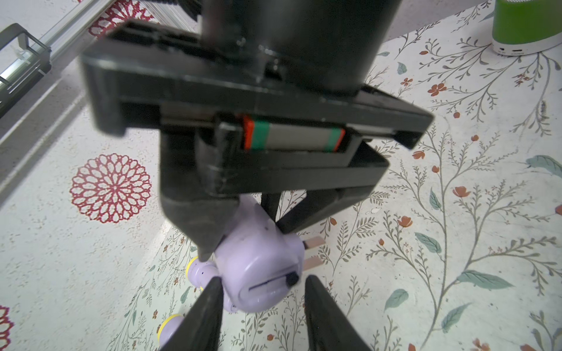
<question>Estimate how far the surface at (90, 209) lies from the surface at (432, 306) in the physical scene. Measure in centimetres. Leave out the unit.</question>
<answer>64.3</answer>
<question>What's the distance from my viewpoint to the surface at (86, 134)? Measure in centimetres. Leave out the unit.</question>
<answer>46.5</answer>
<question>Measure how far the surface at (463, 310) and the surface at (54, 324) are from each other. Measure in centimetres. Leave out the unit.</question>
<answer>72.6</answer>
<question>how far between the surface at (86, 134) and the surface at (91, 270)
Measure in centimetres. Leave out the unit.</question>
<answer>30.8</answer>
